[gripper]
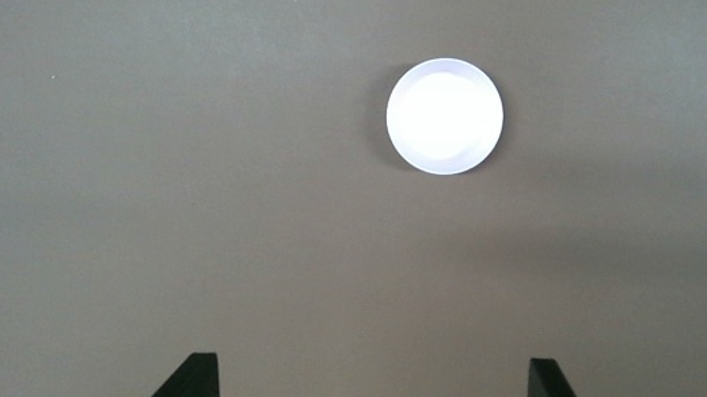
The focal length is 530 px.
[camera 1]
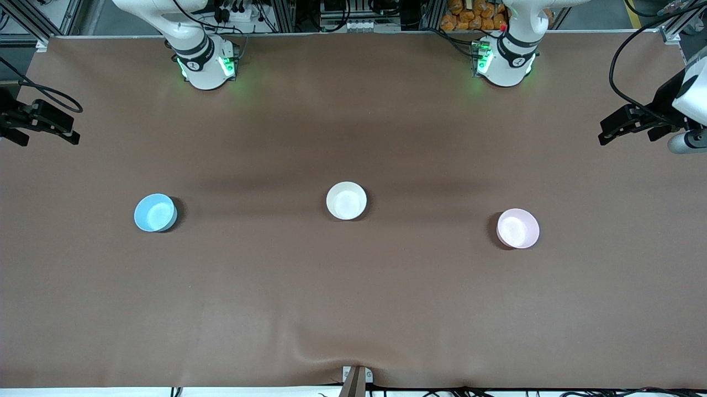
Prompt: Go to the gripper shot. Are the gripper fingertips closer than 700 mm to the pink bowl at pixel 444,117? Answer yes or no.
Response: yes

